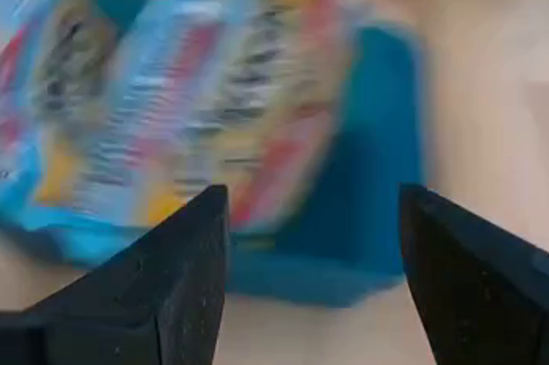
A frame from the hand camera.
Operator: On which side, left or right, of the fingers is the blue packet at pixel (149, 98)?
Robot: left
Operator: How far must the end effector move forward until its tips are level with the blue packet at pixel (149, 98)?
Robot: 8.0 cm
